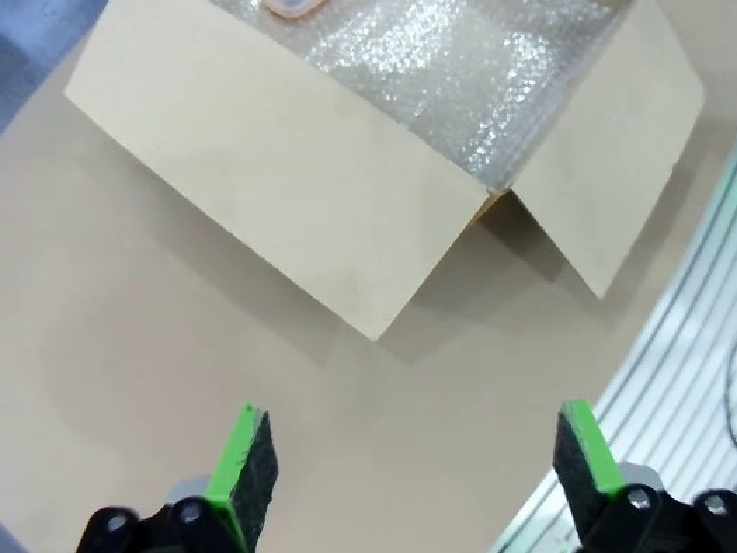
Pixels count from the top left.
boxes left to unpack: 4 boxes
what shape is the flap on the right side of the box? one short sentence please it's a flat, four-sided panel that looks roughly rectangular.
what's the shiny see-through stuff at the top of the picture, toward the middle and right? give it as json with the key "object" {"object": "bubble wrap"}
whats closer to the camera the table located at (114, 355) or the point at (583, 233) the point at (583, 233)
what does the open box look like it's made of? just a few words cardboard, by the look of it
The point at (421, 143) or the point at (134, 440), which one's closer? the point at (421, 143)
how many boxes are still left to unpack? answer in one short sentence there are 4 boxes left to unpack.
